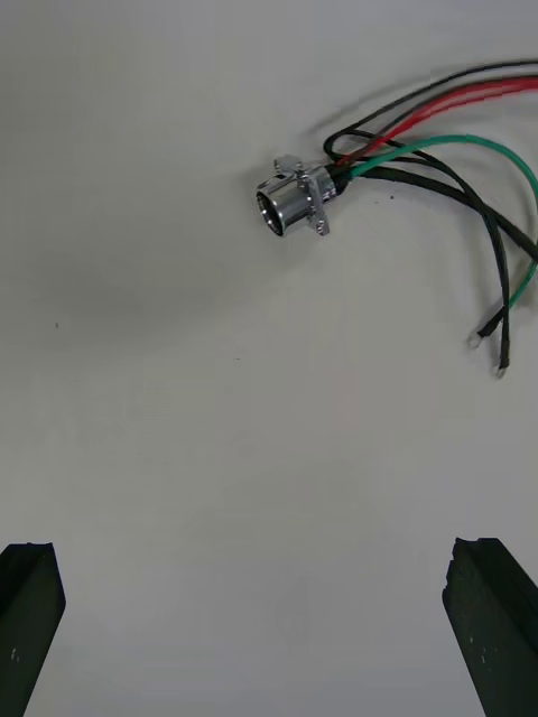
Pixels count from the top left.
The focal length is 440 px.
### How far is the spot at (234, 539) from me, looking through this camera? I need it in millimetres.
289

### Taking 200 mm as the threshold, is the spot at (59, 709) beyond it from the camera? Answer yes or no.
yes

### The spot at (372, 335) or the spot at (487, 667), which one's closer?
spot at (487, 667)

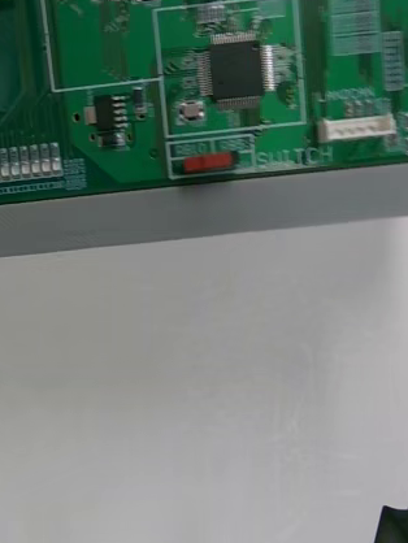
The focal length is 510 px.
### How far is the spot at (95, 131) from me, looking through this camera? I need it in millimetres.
95

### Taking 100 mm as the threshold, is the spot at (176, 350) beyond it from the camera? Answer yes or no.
yes

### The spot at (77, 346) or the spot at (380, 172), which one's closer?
spot at (380, 172)

